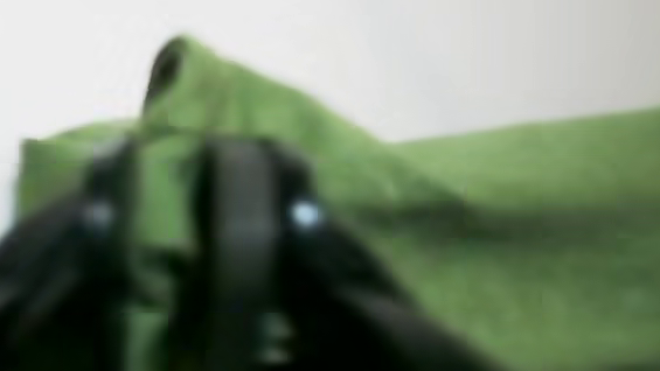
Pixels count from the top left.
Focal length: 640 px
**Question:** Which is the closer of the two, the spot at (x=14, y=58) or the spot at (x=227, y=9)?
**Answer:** Looks like the spot at (x=14, y=58).

